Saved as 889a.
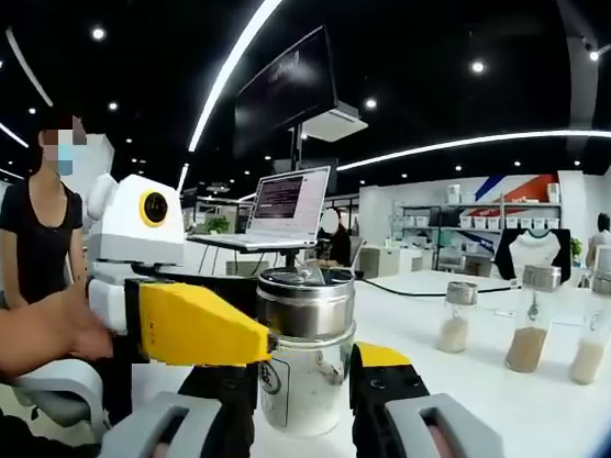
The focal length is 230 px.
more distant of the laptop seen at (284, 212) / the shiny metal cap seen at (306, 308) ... The laptop
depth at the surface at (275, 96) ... 73.5 cm
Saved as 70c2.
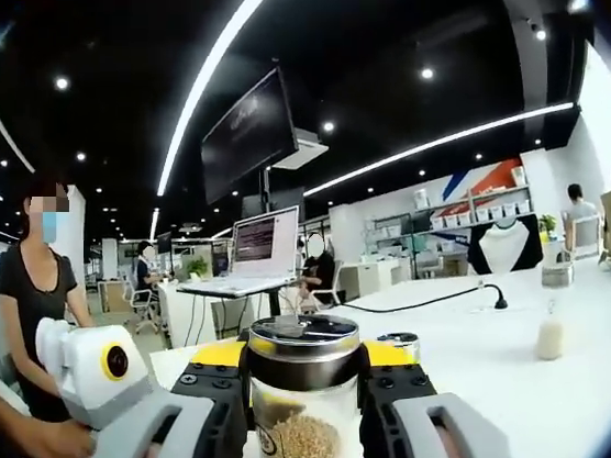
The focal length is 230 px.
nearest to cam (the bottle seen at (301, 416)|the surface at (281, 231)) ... The bottle seen at (301, 416)
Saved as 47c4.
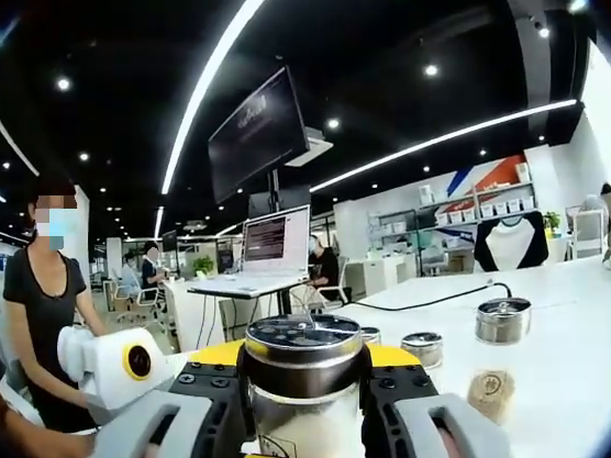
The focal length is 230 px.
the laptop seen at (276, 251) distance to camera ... 82.7 cm
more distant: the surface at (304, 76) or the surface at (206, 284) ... The surface at (304, 76)
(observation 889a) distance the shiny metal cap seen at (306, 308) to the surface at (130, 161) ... 650.6 cm
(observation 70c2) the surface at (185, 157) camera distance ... 361.9 cm
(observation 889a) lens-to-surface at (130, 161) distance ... 447.4 cm
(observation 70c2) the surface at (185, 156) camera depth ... 360.4 cm
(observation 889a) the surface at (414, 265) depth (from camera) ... 345.7 cm
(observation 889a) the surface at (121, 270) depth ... 11.1 cm
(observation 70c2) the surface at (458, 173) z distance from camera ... 436.9 cm
